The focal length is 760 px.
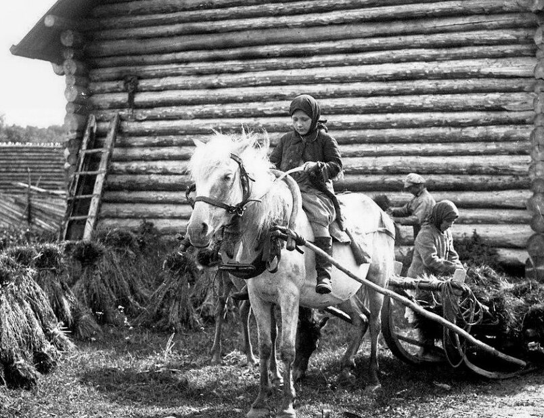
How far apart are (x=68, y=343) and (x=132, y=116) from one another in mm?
7478

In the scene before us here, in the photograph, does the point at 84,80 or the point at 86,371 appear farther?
the point at 84,80

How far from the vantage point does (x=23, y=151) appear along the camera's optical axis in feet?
122

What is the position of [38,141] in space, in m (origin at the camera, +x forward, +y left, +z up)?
(57.55, 17.46, 4.99)

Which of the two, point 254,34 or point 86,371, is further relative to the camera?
point 254,34

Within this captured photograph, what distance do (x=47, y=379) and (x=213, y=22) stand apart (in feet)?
28.7

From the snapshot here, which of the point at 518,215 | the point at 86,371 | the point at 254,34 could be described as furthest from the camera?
the point at 254,34

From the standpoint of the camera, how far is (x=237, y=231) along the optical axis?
6.63m

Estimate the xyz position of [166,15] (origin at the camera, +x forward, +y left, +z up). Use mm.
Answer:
(15195, 2088, 3823)

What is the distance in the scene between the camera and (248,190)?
655 cm

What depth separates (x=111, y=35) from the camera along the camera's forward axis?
15.7 m

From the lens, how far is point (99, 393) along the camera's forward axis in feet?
25.4

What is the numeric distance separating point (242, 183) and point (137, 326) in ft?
16.6

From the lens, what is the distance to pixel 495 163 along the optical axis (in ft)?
40.0

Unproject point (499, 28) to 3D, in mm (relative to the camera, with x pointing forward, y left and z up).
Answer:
(12323, -3722, 2952)

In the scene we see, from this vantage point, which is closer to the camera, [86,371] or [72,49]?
[86,371]

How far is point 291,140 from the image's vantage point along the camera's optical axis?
7.88 metres

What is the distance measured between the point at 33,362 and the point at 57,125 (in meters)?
66.6

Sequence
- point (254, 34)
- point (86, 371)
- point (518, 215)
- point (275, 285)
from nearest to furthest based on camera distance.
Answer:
point (275, 285), point (86, 371), point (518, 215), point (254, 34)

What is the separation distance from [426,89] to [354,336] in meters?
5.65

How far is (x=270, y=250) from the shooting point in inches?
265

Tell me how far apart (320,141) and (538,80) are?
5789 mm

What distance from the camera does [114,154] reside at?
1557 cm
